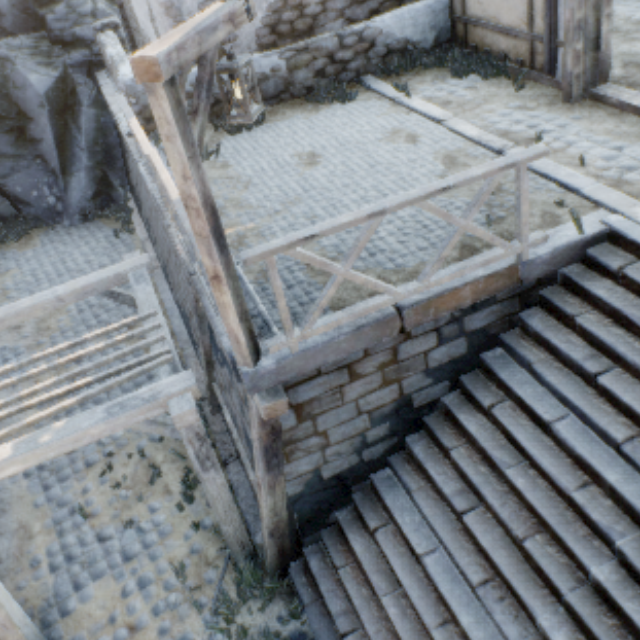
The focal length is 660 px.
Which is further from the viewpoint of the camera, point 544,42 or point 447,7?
point 447,7

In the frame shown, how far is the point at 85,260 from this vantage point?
15.6m

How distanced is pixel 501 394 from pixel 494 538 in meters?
1.46

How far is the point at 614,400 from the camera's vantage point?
20.8ft

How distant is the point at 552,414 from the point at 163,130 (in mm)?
4494

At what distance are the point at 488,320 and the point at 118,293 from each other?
15.7 feet

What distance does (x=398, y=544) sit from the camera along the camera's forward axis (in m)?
7.29

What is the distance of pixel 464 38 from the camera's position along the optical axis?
11616mm

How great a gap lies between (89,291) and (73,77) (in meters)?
10.9

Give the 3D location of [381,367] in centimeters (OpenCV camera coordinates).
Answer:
(61, 47, 698)

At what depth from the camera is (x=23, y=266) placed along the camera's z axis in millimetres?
15944

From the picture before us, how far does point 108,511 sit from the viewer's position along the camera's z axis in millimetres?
9440

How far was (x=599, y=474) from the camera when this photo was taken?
6082 mm

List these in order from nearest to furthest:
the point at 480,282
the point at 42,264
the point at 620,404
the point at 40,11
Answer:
the point at 620,404, the point at 480,282, the point at 42,264, the point at 40,11

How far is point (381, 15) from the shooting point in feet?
38.6

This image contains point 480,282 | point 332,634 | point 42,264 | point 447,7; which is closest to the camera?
point 480,282

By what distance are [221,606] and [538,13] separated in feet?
30.0

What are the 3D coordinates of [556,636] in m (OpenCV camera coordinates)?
(1.90, 2.58, 5.81)

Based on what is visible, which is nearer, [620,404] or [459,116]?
[620,404]

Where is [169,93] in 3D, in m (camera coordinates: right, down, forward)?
(-1.11, -1.66, 4.62)

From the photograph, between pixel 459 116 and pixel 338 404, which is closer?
pixel 338 404

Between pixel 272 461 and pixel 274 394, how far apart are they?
105cm

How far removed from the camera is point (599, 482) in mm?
6140
